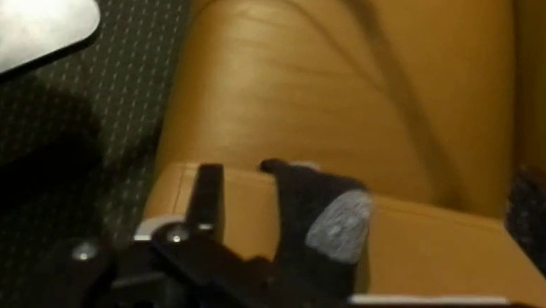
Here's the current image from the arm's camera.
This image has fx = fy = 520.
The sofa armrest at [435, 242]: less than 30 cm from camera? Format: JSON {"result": false}
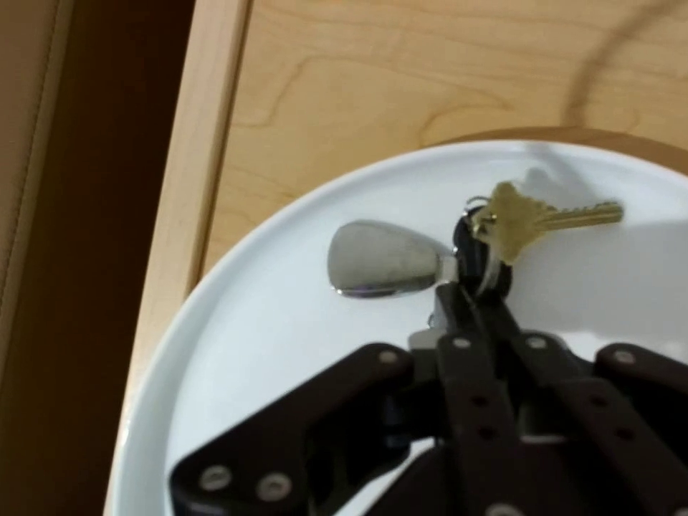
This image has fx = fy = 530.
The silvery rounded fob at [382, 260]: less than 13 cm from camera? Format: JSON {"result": false}
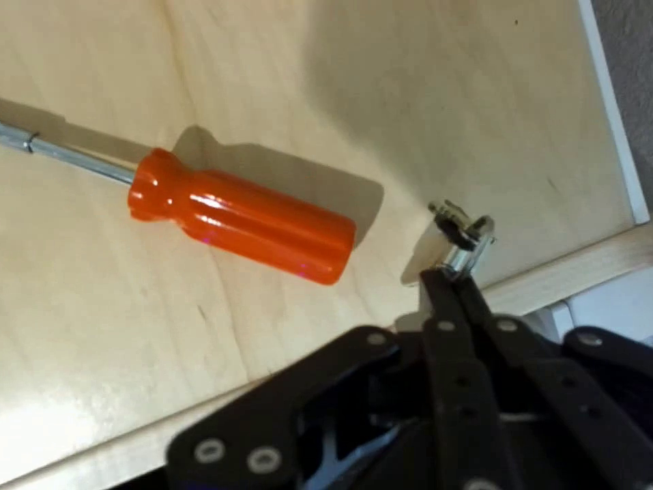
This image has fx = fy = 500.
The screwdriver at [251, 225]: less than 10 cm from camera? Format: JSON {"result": false}
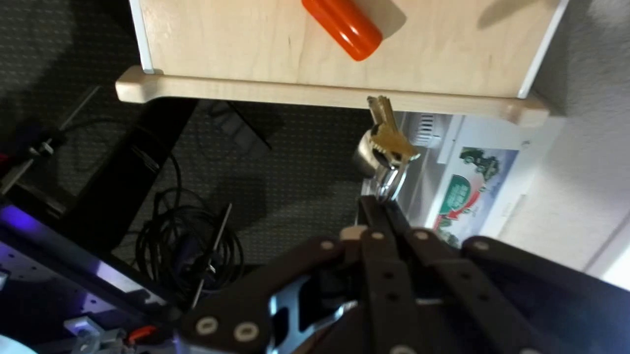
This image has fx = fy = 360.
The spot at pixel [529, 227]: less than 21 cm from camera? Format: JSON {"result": false}
